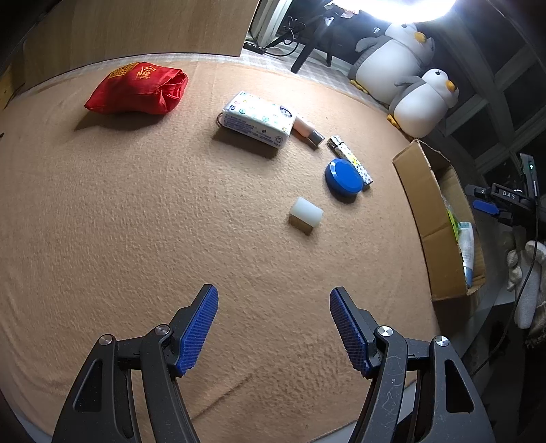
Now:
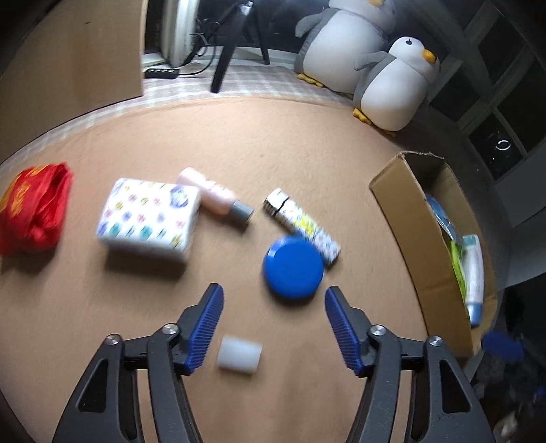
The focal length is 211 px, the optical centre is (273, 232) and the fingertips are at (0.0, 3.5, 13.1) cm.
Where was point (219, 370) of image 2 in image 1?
[289, 223]
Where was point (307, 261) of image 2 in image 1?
[353, 176]
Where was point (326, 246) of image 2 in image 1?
[364, 175]
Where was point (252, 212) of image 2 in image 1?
[322, 140]
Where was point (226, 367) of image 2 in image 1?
[297, 217]
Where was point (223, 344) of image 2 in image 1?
[298, 200]
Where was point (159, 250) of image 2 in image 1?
[268, 133]
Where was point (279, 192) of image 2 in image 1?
[338, 138]
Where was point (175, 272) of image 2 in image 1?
[269, 154]
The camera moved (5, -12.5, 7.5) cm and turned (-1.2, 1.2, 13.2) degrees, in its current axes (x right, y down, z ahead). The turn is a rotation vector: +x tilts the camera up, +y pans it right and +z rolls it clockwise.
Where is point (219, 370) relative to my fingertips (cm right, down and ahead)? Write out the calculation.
Match in image 1: (289, 223)
Lens distortion: too large to triangulate
Depth by eye ≈ 13.6 cm
Right of the camera ≈ -4.2 cm
Down from the camera ≈ 11.0 cm
From the fingertips = (right, down, depth) - fingertips = (-4.2, 11.0, 13.6) - (0.0, 3.5, 13.1) = (-4.2, 7.5, 0.5) cm
Between the fingers? no
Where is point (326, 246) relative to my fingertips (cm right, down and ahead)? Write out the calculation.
Match in image 1: (364, 175)
Lens distortion: too large to triangulate
Depth by eye ≈ 19.3 cm
Right of the camera = (x - centre x) × depth / focal length = (326 - 273) × 19.3 / 211 = 4.8 cm
Down from the camera = (y - centre y) × depth / focal length = (246 - 232) × 19.3 / 211 = 1.3 cm
From the fingertips = (right, down, depth) - fingertips = (4.8, 1.3, 19.3) - (0.0, 3.5, 13.1) = (4.8, -2.2, 6.2) cm
Between the fingers? no
